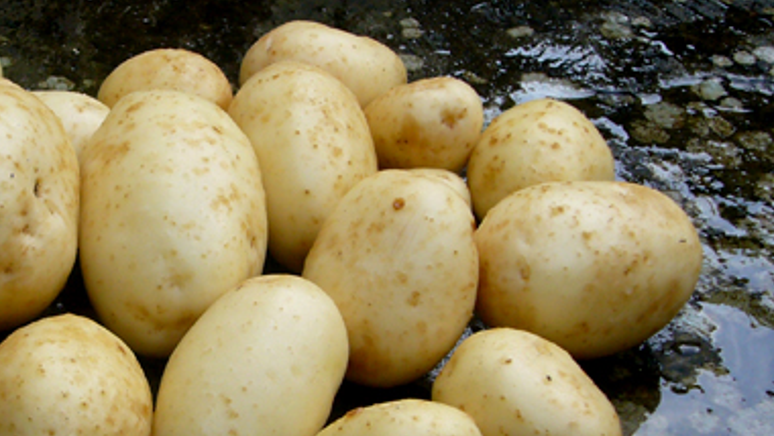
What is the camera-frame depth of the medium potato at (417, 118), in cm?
66.5
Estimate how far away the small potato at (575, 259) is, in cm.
59.6
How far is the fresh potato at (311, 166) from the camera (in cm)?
72.3
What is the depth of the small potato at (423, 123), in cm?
66.5
